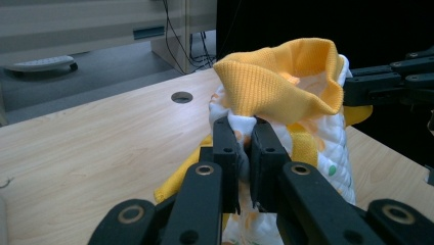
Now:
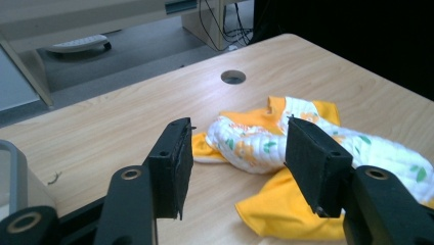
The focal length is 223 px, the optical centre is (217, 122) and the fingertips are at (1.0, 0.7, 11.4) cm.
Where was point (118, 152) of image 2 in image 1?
[70, 160]
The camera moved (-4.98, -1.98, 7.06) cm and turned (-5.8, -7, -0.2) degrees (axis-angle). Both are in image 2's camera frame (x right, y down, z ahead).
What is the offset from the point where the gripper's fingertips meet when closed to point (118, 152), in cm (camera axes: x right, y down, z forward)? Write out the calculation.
Same point in image 1: (70, 160)
Lens distortion: small
Corrected for the turn = (70, 160) rotated by (5.8, 7, 0.2) degrees = (108, 135)
Parallax in y = 135 − 152 = -17 px
Pixels from centre = 135 − 122 = 13 px
Depth = (focal length × move down − pixels from centre × move ahead) / parallax = (223 × (-1.98) − 13 × 7.06) / (-17) = (-441.54 − 91.78) / (-17) = -533.32 / (-17) = 31.4 cm
Right of the camera = (x − centre x) × depth / focal length = (118 − 217) × 31.4 / 223 = -13.9 cm
Down from the camera = (y − centre y) × depth / focal length = (152 − 122) × 31.4 / 223 = 4.2 cm
Offset = (right, down, depth) − fingertips = (-13.9, 4.2, 31.4) − (1.0, 0.7, 11.4) = (-14.9, 3.5, 20.0) cm
Between the fingers? no
